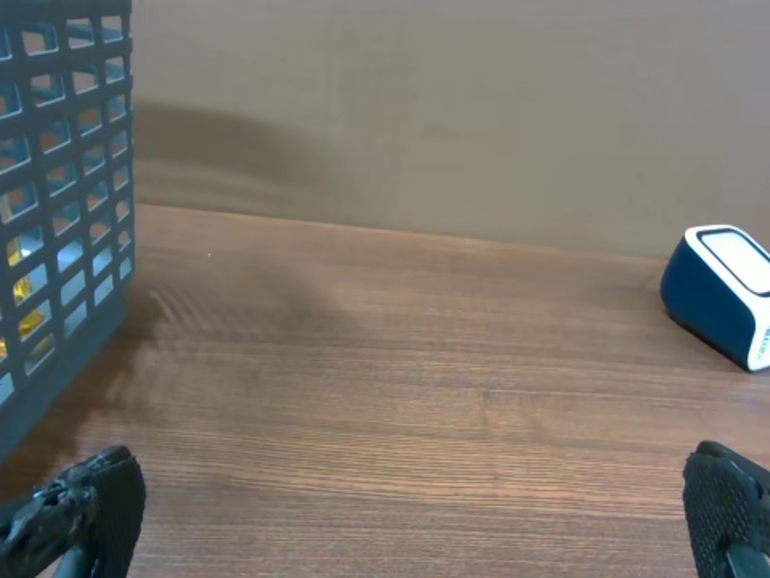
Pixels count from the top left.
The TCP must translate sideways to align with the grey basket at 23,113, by 17.7cm left.
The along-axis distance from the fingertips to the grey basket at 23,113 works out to 17.4cm.
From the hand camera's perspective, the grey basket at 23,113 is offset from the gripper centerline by 4.1cm up.
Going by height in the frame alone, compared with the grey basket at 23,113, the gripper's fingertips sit lower.
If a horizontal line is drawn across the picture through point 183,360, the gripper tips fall below it.
